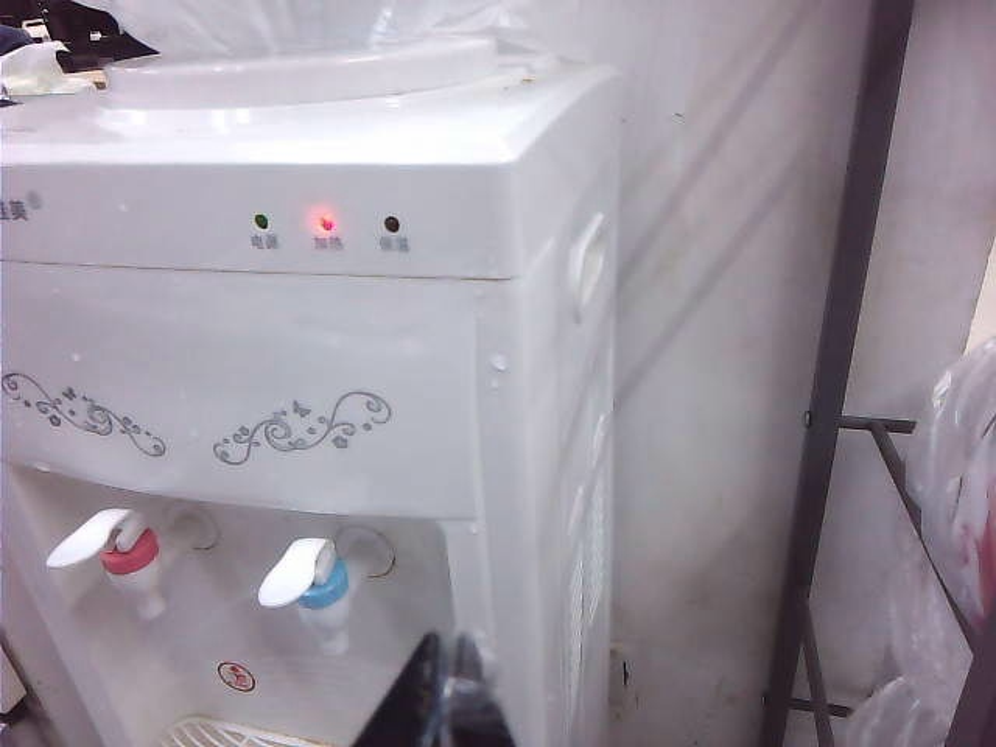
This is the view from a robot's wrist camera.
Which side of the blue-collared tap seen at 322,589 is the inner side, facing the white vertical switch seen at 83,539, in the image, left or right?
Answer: left
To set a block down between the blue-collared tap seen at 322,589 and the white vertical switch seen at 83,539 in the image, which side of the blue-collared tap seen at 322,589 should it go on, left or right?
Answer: left
